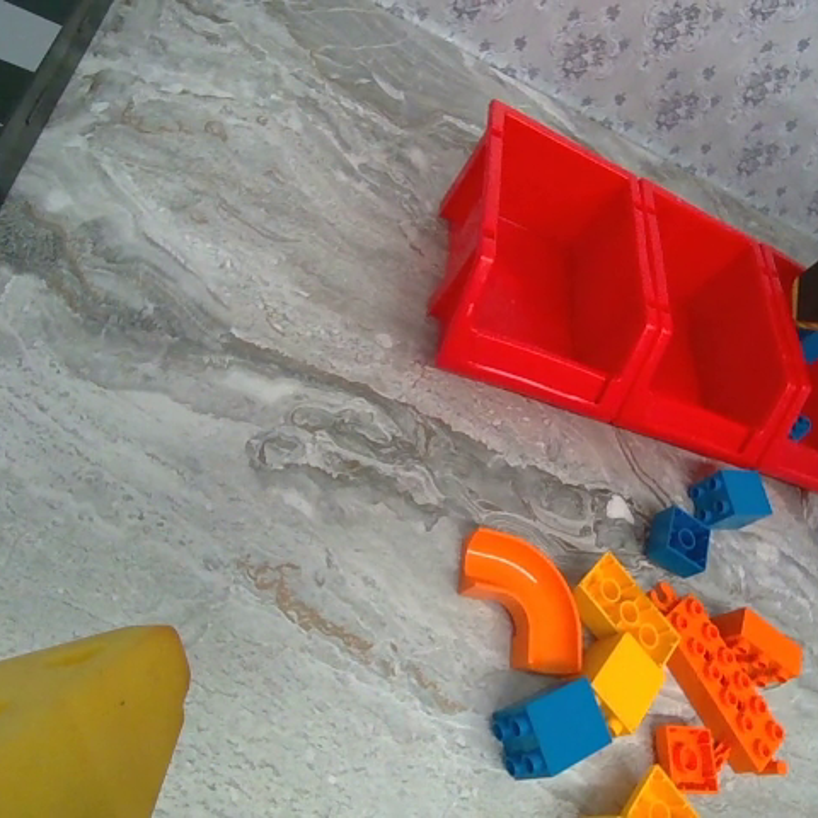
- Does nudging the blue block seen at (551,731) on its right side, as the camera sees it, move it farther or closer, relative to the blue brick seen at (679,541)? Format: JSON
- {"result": "farther"}
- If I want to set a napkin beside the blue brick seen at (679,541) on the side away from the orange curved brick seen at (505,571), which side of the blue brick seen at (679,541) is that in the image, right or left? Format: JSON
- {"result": "right"}
